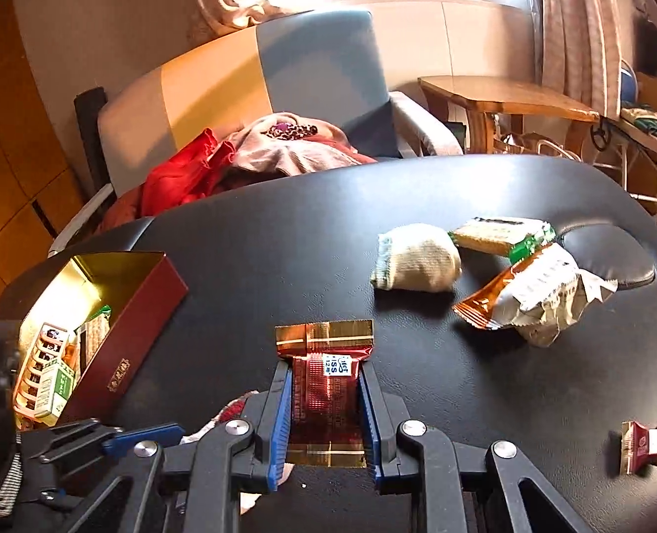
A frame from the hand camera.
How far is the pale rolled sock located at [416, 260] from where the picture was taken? 24.7 cm
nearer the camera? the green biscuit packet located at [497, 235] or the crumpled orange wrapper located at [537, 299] the crumpled orange wrapper
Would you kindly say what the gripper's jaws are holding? A red and gold wrapped packet
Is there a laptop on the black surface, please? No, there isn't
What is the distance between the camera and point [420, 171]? 42.8 cm
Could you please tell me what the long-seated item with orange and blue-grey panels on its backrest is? A chair or small sofa
